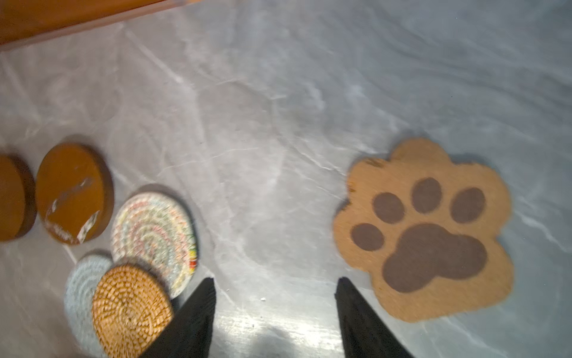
Which has the larger depth value, the point at (207, 137) or the paw-print coaster at (427, 229)?
the point at (207, 137)
Depth-wise, which is further back, the point at (246, 126) or the point at (460, 204)?
the point at (246, 126)
Measure the paw-print coaster at (427, 229) to the point at (517, 271), straight line. (in m)
0.063 m
how far apart the point at (460, 204) and the point at (151, 233)
(in m)
0.272 m
depth of the point at (401, 99)
(in m)
0.154 m
What distance is there between the point at (246, 126) and the point at (401, 99), in m?
0.129 m
Does the point at (517, 271) appear closer to the camera than the point at (151, 233) in this picture?
yes
If you measured straight from the point at (241, 73) to the point at (207, 137) with a ruler, what would you get, in m?
0.065 m
